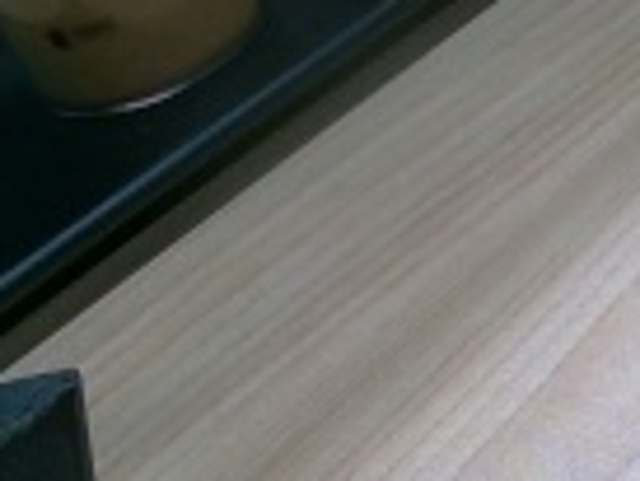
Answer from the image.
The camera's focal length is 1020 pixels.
the spot at [548, 123] depth from viewpoint	17.1 centimeters
camera range to the spot at [137, 436]	15.0 centimeters
3D distance between the spot at [44, 133] and the spot at [291, 357]	8.1 centimeters
